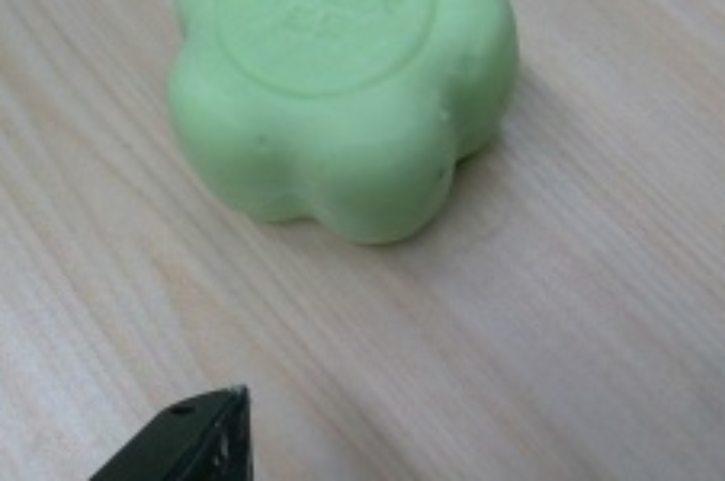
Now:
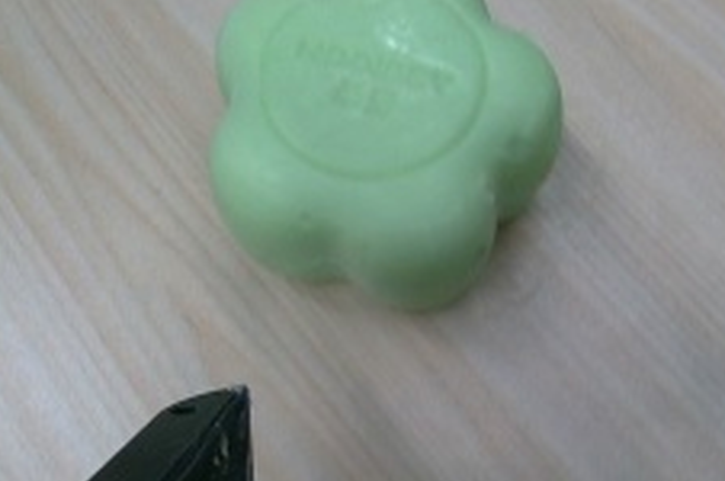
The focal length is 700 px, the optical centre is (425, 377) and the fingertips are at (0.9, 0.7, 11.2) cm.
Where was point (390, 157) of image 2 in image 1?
[342, 76]
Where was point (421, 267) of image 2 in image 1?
[379, 186]
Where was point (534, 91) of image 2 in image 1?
[484, 9]
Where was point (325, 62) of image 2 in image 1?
out of view
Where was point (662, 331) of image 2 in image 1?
[632, 260]
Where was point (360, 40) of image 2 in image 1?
out of view
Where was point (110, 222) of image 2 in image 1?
[82, 176]
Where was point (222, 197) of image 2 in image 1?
[182, 129]
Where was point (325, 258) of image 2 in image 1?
[287, 189]
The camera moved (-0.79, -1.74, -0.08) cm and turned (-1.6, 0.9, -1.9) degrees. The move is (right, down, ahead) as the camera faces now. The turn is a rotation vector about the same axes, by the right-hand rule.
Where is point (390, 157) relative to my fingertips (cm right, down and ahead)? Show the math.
Same point in image 1: (342, 76)
Lens distortion: small
Corrected for the turn = (342, 76) rotated by (1.6, -0.9, 1.9) degrees = (340, 49)
Parallax in y = 49 - 157 = -108 px
Pixels from centre = 49 - 377 = -328 px
Depth = (focal length * move down - pixels from centre * move ahead) / parallax = (700 * (-1.74) - (-328) * (-0.08)) / (-108) = (-1218 - 26.24) / (-108) = -1244.24 / (-108) = 11.5 cm
Right of the camera = (x - centre x) * depth / focal length = (390 - 425) * 11.5 / 700 = -0.6 cm
Down from the camera = (y - centre y) * depth / focal length = (157 - 377) * 11.5 / 700 = -3.6 cm
Offset = (right, down, depth) - fingertips = (-0.6, -3.6, 11.5) - (0.9, 0.7, 11.2) = (-1.5, -4.3, 0.3) cm
Between the fingers? no
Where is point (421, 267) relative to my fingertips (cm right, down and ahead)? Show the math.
Same point in image 1: (379, 186)
Lens distortion: small
Corrected for the turn = (379, 186) rotated by (1.6, -0.9, 1.9) degrees = (374, 163)
Parallax in y = 163 - 267 = -104 px
Pixels from centre = 163 - 377 = -214 px
Depth = (focal length * move down - pixels from centre * move ahead) / parallax = (700 * (-1.74) - (-214) * (-0.08)) / (-104) = (-1218 - 17.12) / (-104) = -1235.12 / (-104) = 11.9 cm
Right of the camera = (x - centre x) * depth / focal length = (421 - 425) * 11.9 / 700 = -0.1 cm
Down from the camera = (y - centre y) * depth / focal length = (267 - 377) * 11.9 / 700 = -1.9 cm
Offset = (right, down, depth) - fingertips = (-0.1, -1.9, 11.9) - (0.9, 0.7, 11.2) = (-1.0, -2.6, 0.7) cm
Between the fingers? no
